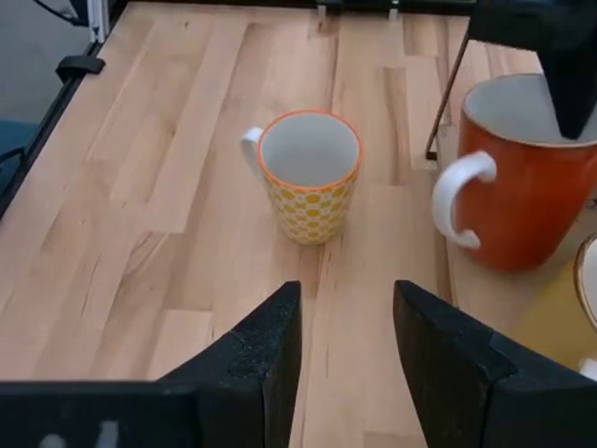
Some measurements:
Question: In three-dimensional space, how far apart are the spot at <122, 273> and the spot at <552, 264>? Give it in centimetres. Number only.
Answer: 38.7

Question: The spot at <328, 381> — depth? Give it in centimetres. Number only.
Answer: 33.1

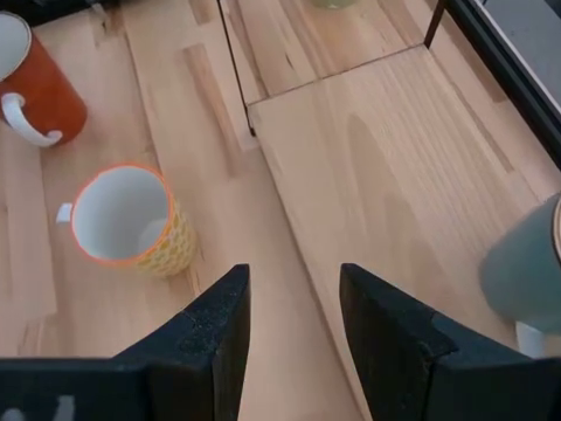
Question: In three-dimensional space, how far apart are the spot at <478, 77> and the spot at <91, 197>? Give it in centimetres. Number only.
Answer: 42.5

Question: The spot at <478, 77> — depth? Give it in centimetres. Number only.
Answer: 43.6

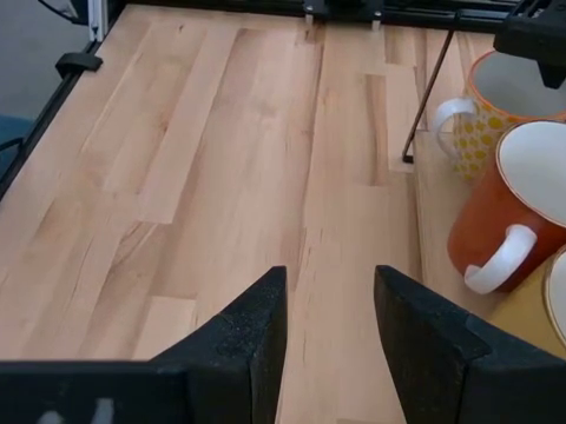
Question: In three-dimensional space, how far apart are the spot at <212, 143> and the spot at <387, 302>? Give it in centimetres. Number only.
Answer: 41.3

Question: The spot at <386, 299> — depth? Give it in centimetres. Number only.
Answer: 9.3

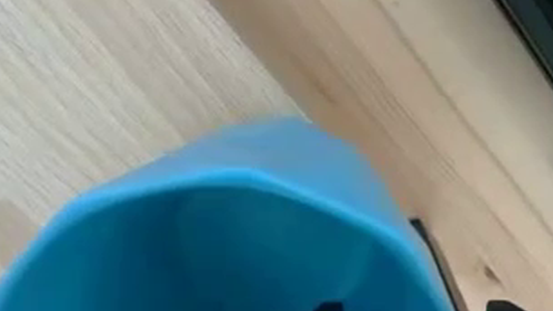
Question: In three-dimensional space, how far apart are the spot at <293, 230> and the spot at <149, 78>? Give it in centimetres. Number only.
Answer: 6.5

Question: The spot at <447, 24> — depth? Give it in centimetres. Number only.
Answer: 22.1

